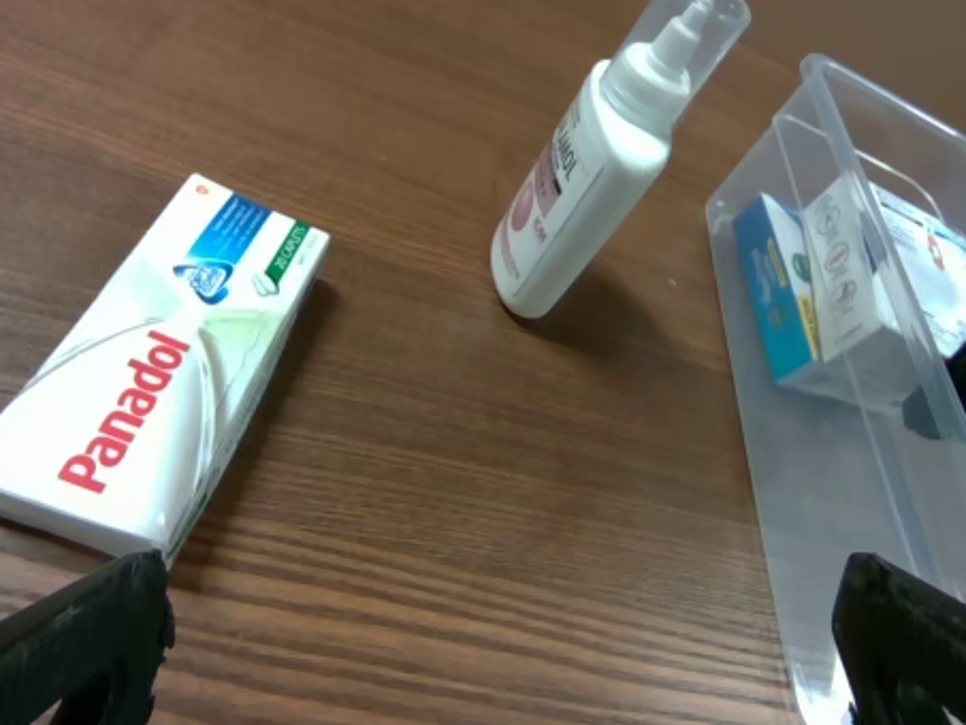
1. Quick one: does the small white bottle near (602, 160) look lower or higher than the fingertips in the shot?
higher
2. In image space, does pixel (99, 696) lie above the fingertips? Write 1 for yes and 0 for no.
0
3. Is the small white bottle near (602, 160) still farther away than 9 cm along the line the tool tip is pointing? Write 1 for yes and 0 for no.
1
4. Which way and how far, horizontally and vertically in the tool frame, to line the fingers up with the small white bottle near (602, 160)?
32 mm to the right, 24 mm up
